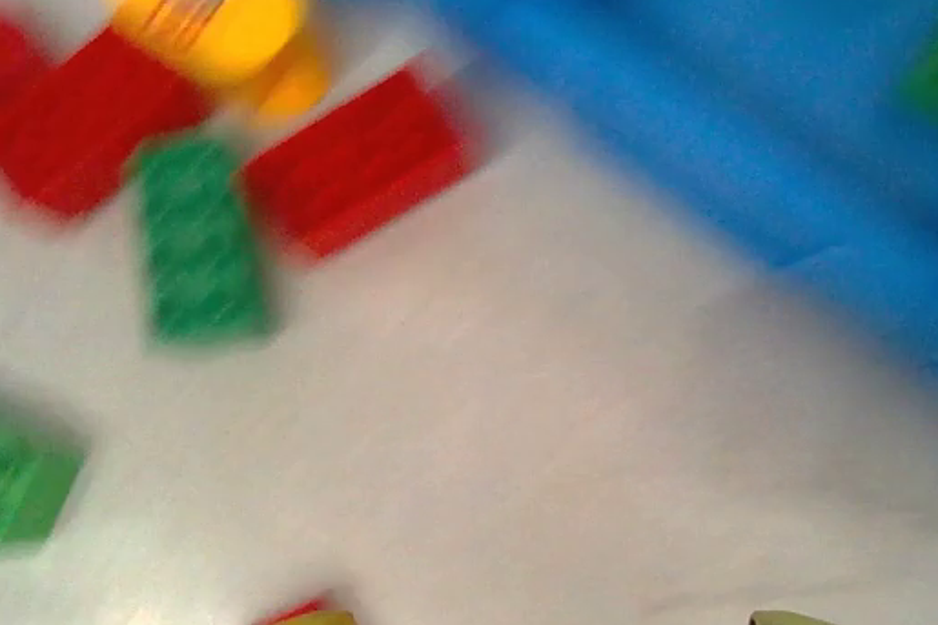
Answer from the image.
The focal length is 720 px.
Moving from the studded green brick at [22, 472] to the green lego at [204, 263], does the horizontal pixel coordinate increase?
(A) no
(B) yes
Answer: (B) yes
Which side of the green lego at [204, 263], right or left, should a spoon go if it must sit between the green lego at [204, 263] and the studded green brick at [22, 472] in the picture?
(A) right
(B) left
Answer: (B) left
